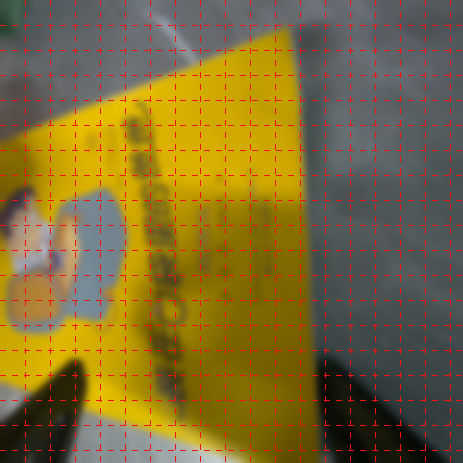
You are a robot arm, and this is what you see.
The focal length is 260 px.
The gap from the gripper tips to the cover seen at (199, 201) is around 2.4 inches.
